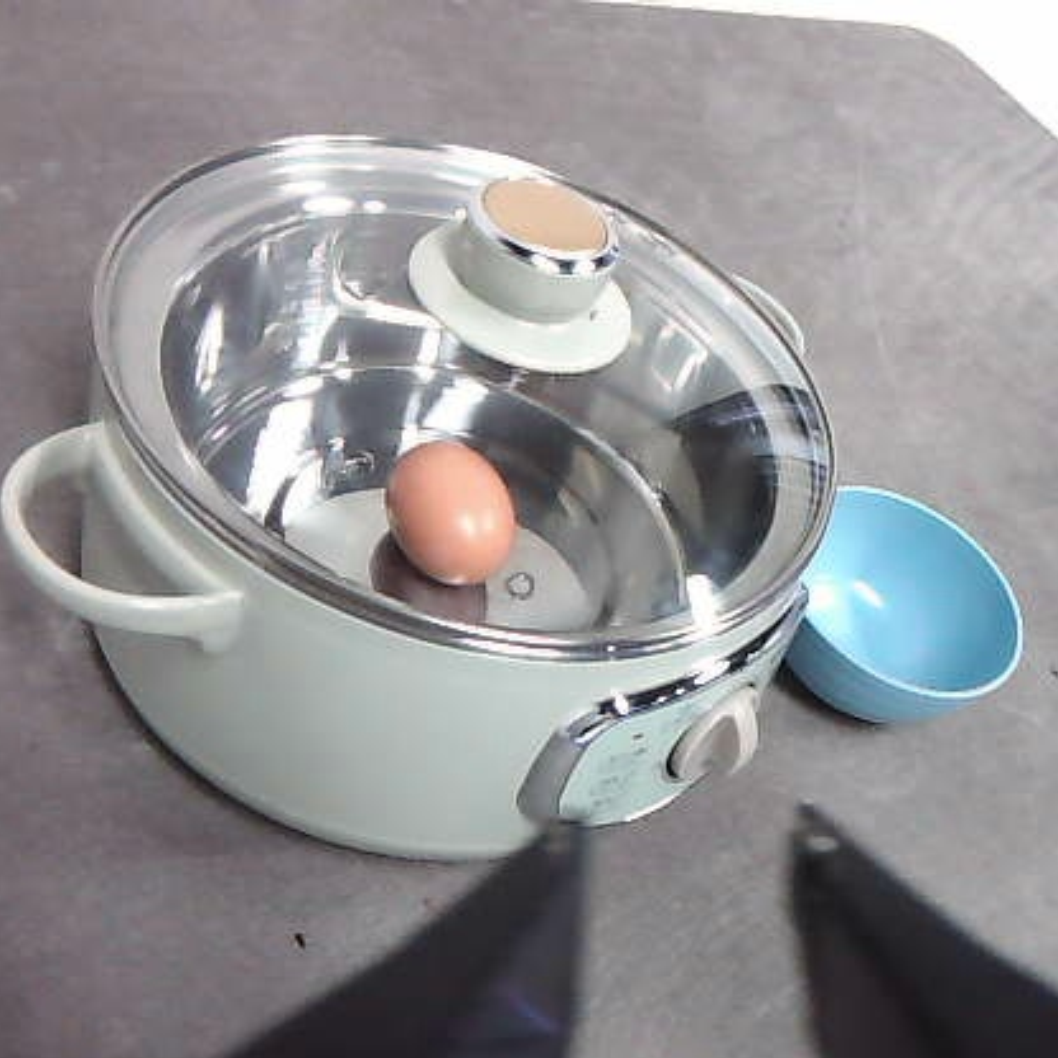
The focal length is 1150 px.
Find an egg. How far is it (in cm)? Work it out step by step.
Pixel: (448, 502)
Edges: (400, 462), (501, 563)
Span in the image = sqrt((501 - 400)**2 + (563 - 462)**2) = 143 px
Actual span ~ 4.9 cm
Depth = focal length * actual span / span in the image = 1150 * 4.9 / 143 = 39.4 cm
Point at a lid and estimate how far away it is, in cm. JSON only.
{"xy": [324, 306], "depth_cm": 42.3}
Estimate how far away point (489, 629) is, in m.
0.305
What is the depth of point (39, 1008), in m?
0.336
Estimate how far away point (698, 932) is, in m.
0.426
